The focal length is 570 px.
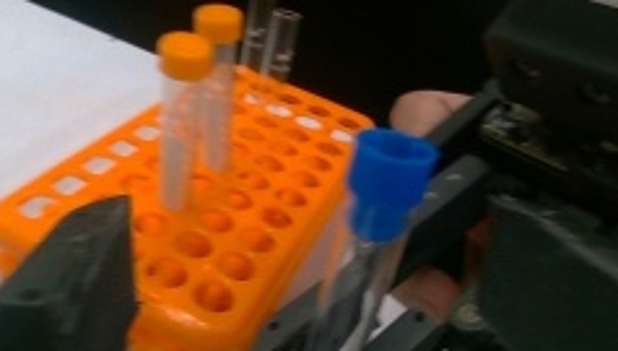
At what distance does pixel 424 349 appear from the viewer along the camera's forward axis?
0.13 m

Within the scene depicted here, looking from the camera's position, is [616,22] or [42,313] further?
[616,22]

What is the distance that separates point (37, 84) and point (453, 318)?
38.7 cm

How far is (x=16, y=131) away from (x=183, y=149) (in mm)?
188

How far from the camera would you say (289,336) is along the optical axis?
13.5 cm

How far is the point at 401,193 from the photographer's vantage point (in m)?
0.11

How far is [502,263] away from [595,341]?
0.02 metres

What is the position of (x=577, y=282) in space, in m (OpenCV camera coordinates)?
(0.037, 0.015, 0.080)

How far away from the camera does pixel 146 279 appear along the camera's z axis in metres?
0.22

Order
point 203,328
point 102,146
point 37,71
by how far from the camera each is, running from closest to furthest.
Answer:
point 203,328, point 102,146, point 37,71

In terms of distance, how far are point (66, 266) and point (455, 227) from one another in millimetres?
127

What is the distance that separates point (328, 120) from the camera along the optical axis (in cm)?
38.9

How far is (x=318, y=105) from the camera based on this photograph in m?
0.41

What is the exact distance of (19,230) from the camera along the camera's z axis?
0.23 metres

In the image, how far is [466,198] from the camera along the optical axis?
17.3cm

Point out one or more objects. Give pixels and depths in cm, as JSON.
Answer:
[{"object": "tube", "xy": [351, 305], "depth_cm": 12.4}]

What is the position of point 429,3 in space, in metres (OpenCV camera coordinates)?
(0.199, -0.286, 1.004)

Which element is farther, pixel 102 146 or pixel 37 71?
pixel 37 71
